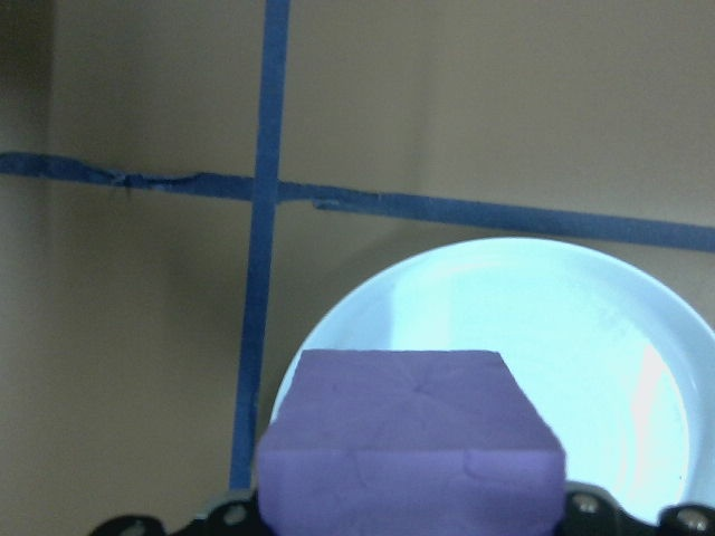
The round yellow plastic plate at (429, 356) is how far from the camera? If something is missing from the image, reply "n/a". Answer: n/a
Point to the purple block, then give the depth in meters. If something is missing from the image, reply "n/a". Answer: (411, 442), 0.111 m
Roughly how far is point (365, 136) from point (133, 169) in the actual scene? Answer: Roughly 0.102 m in a straight line.
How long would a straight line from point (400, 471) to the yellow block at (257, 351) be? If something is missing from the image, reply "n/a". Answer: n/a
